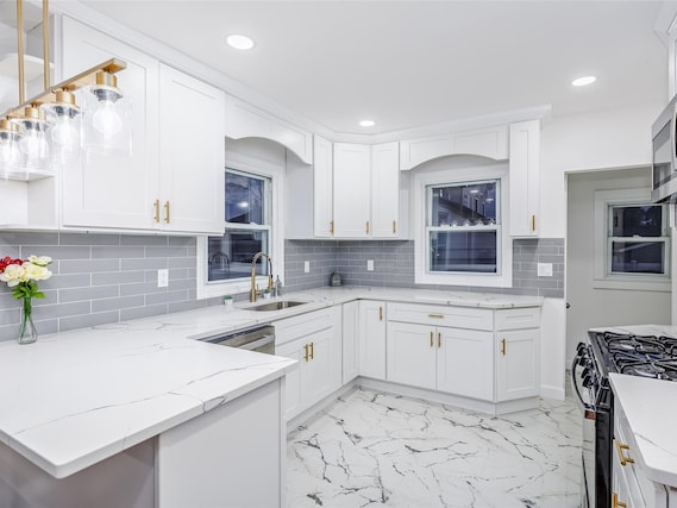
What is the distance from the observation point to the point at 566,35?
2026 millimetres

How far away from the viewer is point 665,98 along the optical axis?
112 inches

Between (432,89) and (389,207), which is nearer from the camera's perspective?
(432,89)

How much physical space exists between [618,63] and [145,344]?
3.12m

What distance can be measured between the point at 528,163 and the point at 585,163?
51cm

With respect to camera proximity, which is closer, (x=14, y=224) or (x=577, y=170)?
(x=14, y=224)

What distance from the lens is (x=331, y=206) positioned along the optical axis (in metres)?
3.75

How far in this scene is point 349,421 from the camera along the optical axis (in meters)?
2.93

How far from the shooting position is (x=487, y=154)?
3315mm

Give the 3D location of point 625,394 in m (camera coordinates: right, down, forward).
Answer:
(0.91, 0.45, 1.19)

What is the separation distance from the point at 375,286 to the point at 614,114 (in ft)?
8.65

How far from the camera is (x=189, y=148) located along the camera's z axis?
7.79 ft

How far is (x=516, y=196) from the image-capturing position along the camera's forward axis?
323 centimetres

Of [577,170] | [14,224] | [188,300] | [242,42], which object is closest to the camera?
[14,224]

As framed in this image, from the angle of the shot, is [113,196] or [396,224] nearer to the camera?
[113,196]

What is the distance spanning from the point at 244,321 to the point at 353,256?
2.16m

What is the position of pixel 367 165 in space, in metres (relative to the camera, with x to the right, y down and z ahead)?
(0.29, -0.89, 3.88)

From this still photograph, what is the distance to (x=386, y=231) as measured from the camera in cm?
382

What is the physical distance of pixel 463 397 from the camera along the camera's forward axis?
3146 mm

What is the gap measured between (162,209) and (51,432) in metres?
1.45

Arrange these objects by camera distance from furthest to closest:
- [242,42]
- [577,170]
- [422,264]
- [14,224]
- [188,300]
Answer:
[422,264], [577,170], [188,300], [242,42], [14,224]

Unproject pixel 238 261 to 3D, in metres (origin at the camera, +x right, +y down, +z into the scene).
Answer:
(-0.84, 0.06, 3.28)

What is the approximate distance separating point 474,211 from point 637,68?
1666mm
